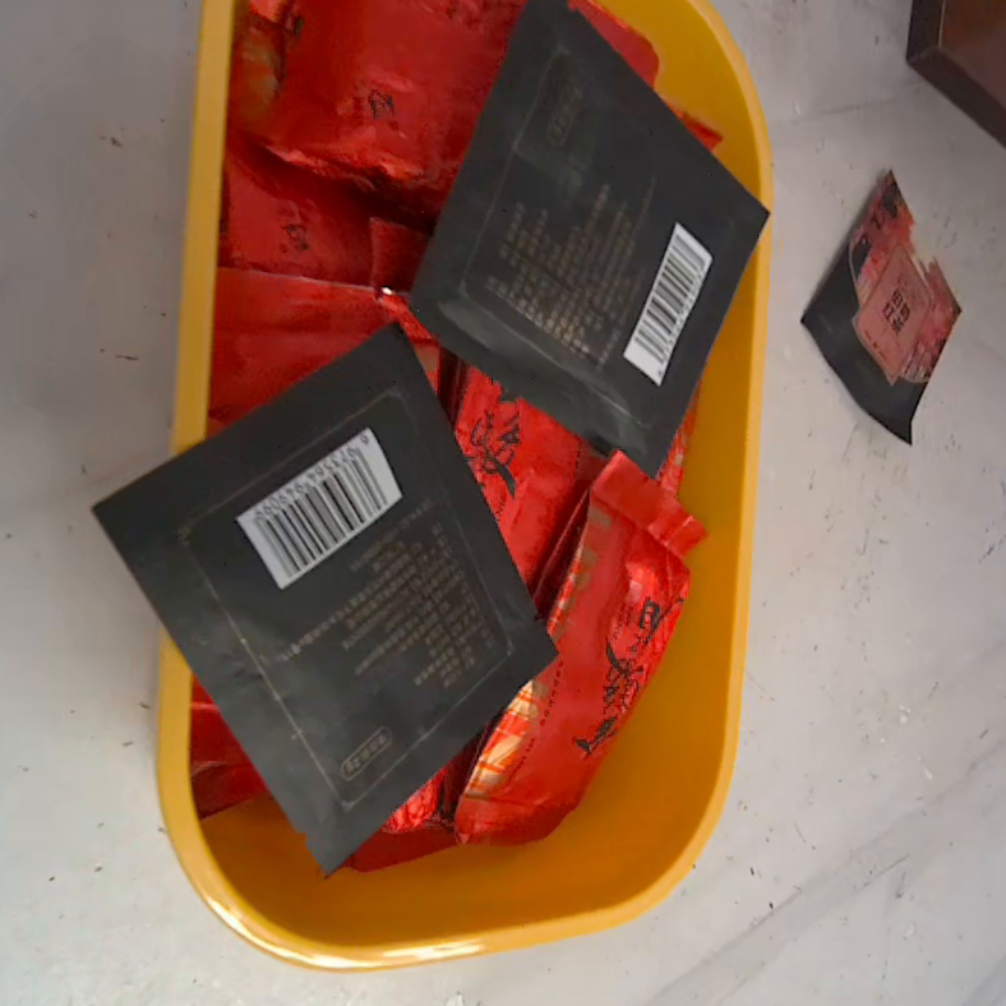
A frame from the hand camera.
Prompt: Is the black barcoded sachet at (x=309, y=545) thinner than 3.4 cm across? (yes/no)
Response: No

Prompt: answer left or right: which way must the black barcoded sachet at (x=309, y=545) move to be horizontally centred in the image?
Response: Right

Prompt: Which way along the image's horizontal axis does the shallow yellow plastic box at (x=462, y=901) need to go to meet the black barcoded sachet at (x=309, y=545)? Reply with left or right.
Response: Left

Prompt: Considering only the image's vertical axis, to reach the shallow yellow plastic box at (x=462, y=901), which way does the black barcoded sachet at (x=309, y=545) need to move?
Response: Down

